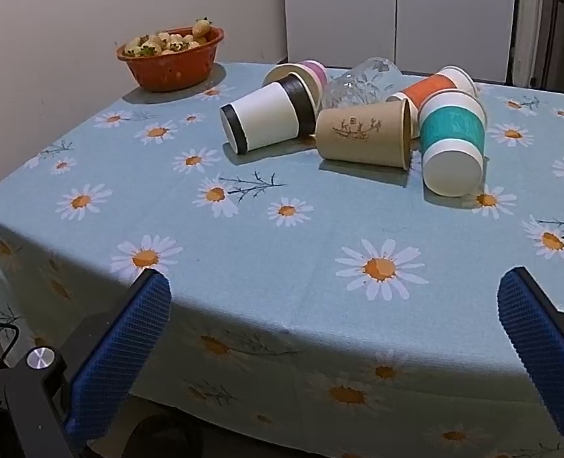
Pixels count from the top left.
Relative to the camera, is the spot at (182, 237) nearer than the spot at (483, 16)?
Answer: yes
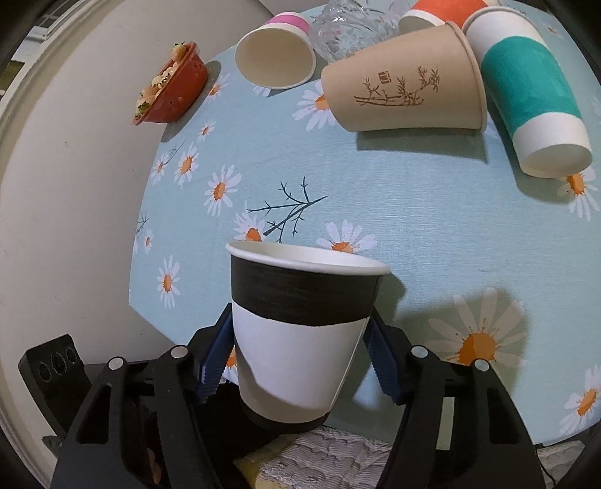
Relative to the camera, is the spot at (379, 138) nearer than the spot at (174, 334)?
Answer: yes
